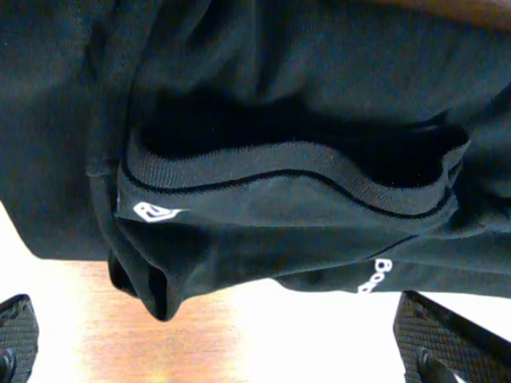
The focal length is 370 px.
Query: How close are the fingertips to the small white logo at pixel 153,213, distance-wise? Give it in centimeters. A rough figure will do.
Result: around 6cm
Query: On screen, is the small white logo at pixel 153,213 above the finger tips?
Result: yes
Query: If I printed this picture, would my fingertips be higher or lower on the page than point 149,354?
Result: higher
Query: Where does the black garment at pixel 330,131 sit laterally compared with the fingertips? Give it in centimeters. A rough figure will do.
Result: right by 5cm
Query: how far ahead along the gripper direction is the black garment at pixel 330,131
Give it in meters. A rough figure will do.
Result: around 0.09m
